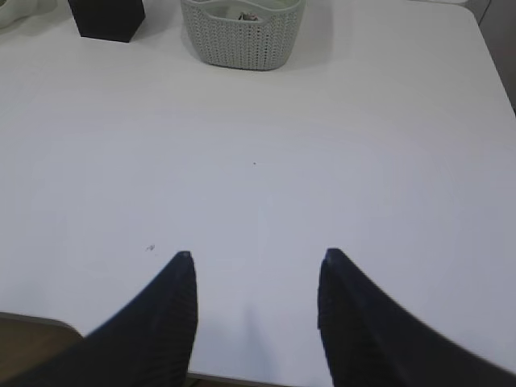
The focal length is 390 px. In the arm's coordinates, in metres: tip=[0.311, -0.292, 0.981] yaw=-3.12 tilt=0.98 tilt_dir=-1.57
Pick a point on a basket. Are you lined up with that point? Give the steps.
Basket: pixel (240, 33)
Going straight down, the gripper lands at: (244, 359)
Error right in the picture: about -0.003 m
Error up in the picture: about 0.355 m
Picture right, in the arm's axes = (cos(yaw), sin(yaw)) = (cos(-3.12), sin(-3.12)) = (-1.000, -0.022)
Picture up, in the arm's axes = (-sin(yaw), cos(yaw)) = (0.022, -1.000)
Move = error right * picture right + error up * picture up = -0.003 * (-1.000, -0.022) + 0.355 * (0.022, -1.000) = (0.011, -0.355) m
Target = tip + move = (0.311, -0.292) + (0.011, -0.355) = (0.322, -0.647) m
Distance to move = sqrt(0.011^2 + (-0.355)^2) = 0.355 m
Lined up (within 0.02 m)? 0.355 >= 0.02, so no
